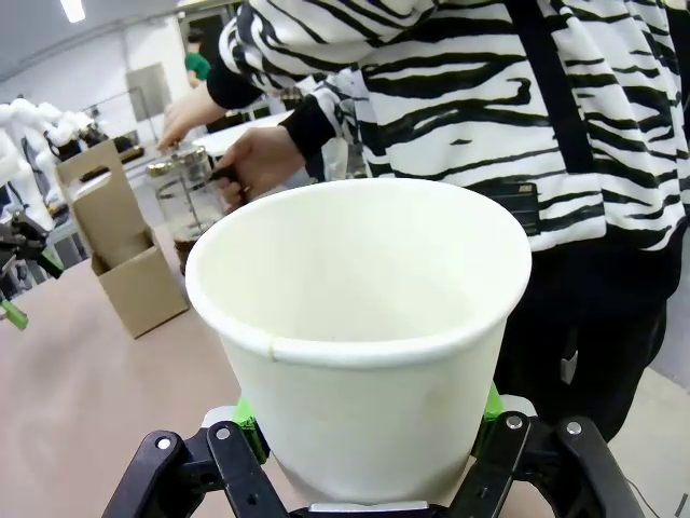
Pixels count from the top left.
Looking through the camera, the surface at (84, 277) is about 63 cm away.
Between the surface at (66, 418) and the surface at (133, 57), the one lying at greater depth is the surface at (133, 57).
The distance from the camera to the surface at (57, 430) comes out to 31 cm.
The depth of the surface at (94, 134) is 170 cm.
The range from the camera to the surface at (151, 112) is 496 cm.
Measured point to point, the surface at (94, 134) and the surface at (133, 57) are 399 cm apart.
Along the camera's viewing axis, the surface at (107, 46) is 418 cm out.
